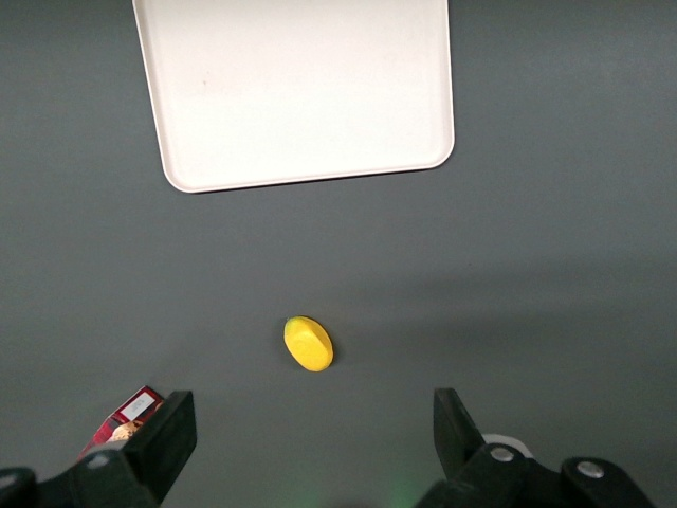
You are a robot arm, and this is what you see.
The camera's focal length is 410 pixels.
Input: If the gripper were to line up with the tray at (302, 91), would it shift left or right?
Output: left
Input: How far does the hand need to go straight ahead to be even with the tray? I need it in inches. No need to be exact.
Output: 16 inches
Input: Up or down, in the image from the gripper's camera, to point the fingers at the tray?
Output: up
